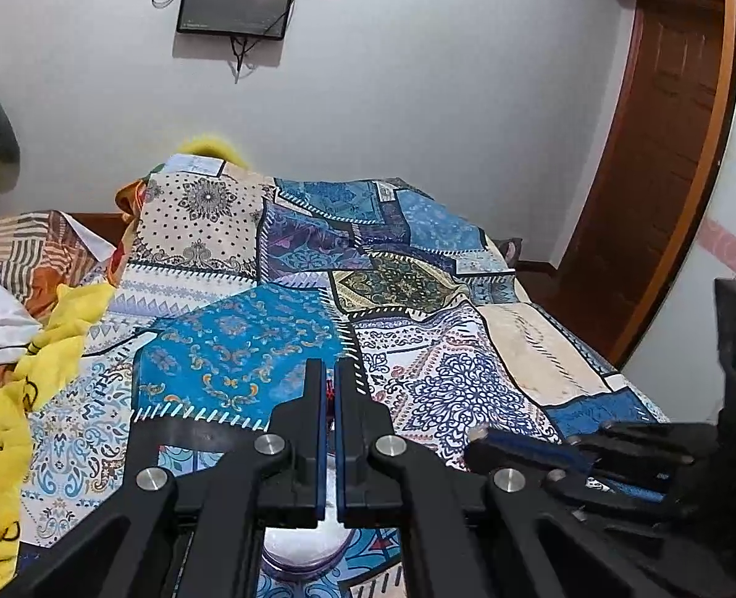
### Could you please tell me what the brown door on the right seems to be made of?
Wood

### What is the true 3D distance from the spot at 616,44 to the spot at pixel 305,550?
Roughly 267.7 centimeters in a straight line.

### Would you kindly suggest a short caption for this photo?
Gripper facing a patchwork-patterned cover

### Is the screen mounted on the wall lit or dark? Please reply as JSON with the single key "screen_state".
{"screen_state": "dark"}

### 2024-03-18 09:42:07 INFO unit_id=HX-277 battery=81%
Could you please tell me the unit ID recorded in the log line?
HX-277

